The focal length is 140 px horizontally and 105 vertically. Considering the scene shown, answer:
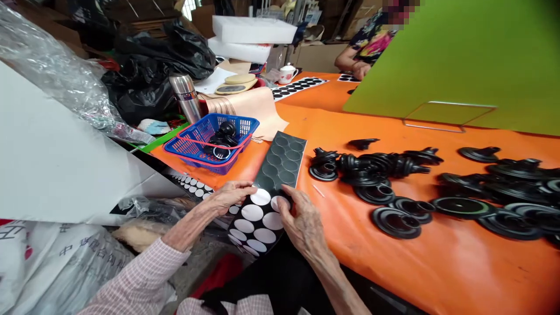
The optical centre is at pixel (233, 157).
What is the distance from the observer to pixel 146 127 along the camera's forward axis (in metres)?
0.444

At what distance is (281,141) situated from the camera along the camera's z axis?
1.289 feet

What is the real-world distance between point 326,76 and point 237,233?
109.2cm

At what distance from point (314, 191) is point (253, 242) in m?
0.203

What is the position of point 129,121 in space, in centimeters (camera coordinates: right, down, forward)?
(-34.3, -15.9, 45.2)

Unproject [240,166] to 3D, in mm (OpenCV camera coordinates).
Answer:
(19, 35, 377)

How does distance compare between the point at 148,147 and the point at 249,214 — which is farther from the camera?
the point at 148,147

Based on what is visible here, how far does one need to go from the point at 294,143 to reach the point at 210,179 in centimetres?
27.1

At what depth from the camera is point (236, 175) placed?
357 millimetres

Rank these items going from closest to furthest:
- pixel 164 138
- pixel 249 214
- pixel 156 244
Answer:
pixel 156 244
pixel 249 214
pixel 164 138

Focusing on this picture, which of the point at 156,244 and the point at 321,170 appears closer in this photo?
the point at 156,244

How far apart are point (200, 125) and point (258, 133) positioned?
0.189 metres

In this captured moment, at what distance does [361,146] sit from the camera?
386 mm

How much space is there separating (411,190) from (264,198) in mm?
332

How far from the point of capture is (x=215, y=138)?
44.4cm

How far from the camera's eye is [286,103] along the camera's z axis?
0.618 m

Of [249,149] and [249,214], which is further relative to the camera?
[249,149]

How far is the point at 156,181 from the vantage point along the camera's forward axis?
27.43 inches

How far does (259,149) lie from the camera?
1.381 ft

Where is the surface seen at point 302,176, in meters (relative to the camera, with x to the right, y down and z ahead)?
(0.176, 0.063, 0.345)

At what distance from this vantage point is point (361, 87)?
0.409m

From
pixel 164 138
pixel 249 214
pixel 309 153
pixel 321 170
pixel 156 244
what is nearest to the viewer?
pixel 156 244

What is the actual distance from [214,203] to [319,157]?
29.2 cm
